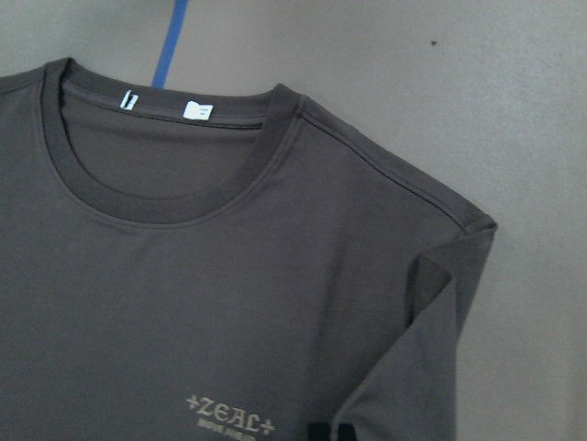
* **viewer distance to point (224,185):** 283mm
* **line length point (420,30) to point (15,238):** 316mm
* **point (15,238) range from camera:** 300mm
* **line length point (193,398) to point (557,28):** 323mm
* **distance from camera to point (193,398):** 256mm
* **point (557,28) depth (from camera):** 268mm
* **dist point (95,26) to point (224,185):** 173mm
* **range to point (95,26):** 329mm
